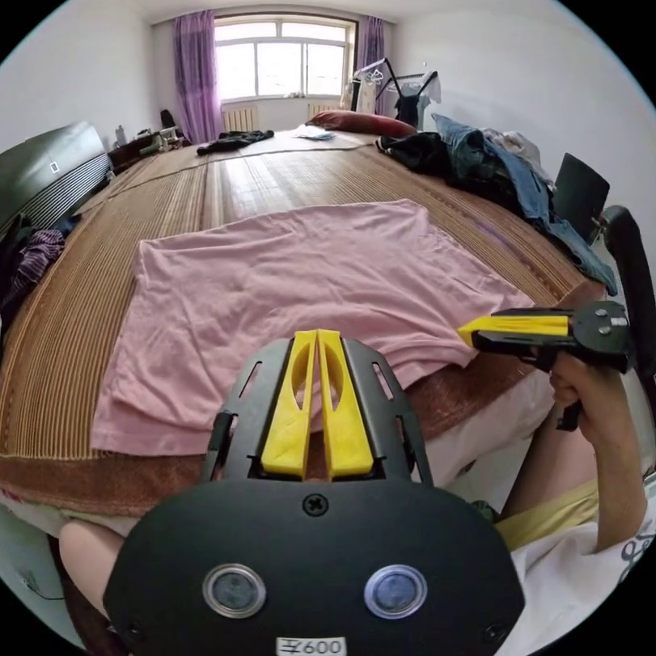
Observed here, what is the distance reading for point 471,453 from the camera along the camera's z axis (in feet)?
1.29

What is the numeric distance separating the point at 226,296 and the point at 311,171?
3.338ft

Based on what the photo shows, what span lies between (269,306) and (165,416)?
1.013 ft

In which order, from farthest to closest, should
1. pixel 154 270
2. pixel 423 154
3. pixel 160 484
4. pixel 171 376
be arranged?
pixel 423 154 > pixel 154 270 > pixel 171 376 > pixel 160 484

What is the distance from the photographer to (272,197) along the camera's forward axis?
2.845 ft

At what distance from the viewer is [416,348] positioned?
17.43 inches

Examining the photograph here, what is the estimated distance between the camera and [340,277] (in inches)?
21.98

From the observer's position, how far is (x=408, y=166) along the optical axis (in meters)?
1.22

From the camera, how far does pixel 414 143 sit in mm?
1190

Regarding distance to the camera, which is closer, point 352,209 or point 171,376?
point 171,376

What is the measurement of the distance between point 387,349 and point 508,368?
31.3 centimetres

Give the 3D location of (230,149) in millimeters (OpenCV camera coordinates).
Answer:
(-864, -1641, 1577)

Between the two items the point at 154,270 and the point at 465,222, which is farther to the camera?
the point at 465,222

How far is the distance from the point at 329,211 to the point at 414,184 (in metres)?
0.70

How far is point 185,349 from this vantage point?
15.89 inches

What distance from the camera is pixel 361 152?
146.2cm

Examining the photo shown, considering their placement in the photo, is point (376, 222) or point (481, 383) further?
point (376, 222)

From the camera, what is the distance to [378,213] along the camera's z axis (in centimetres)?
79.9

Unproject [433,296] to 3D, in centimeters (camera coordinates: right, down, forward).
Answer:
(26.9, -8.1, 54.0)

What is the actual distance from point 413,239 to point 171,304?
29.34 inches

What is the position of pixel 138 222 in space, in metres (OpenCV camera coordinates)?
(-0.886, -0.511, 0.773)

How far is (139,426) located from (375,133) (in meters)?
3.23

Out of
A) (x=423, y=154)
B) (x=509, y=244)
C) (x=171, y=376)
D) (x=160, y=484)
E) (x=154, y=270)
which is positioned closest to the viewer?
(x=160, y=484)
